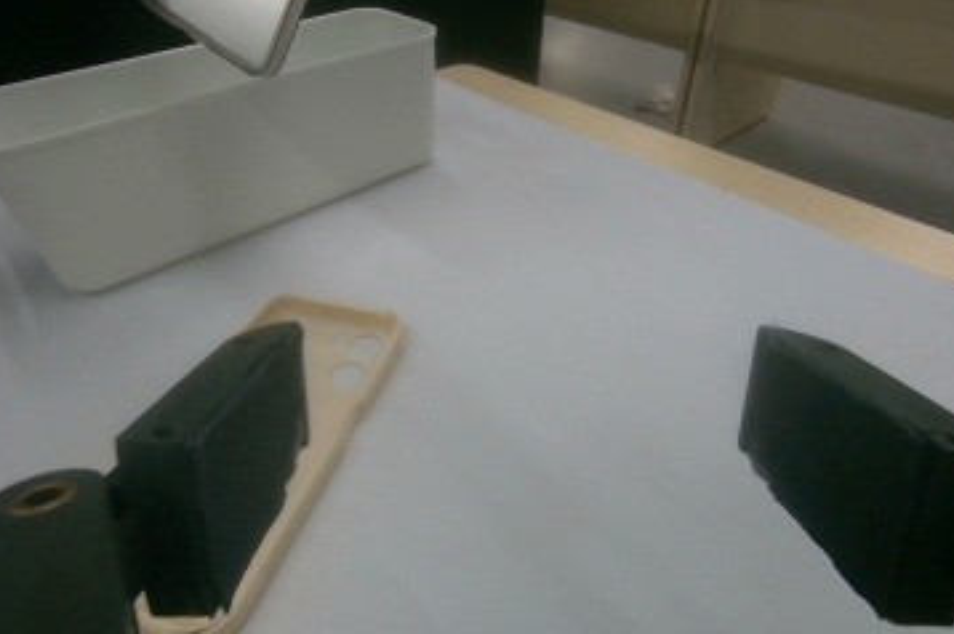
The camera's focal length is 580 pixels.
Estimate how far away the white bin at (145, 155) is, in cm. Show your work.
Real span ≈ 25.3 cm
Edge pixels: (1, 198), (430, 104)
Apparent span = √((430 − 1)² + (198 − 104)²) = 439 px
Depth = focal length × real span / apparent span = 580 × 25.3 / 439 = 33.4 cm
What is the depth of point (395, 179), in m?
0.43
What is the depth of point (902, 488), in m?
0.07
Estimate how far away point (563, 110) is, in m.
0.58
